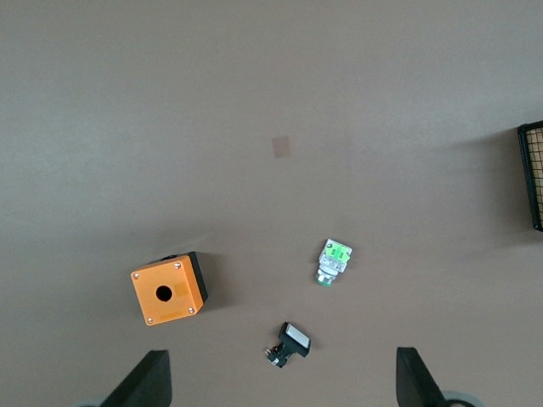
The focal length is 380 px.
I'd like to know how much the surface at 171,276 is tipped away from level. ~1 degree
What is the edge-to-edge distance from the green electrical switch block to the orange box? ~16.0 cm
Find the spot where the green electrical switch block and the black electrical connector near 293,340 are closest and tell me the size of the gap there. ~7.8 cm
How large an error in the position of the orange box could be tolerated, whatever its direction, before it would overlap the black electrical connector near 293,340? ~11.5 cm
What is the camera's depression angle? ~83 degrees
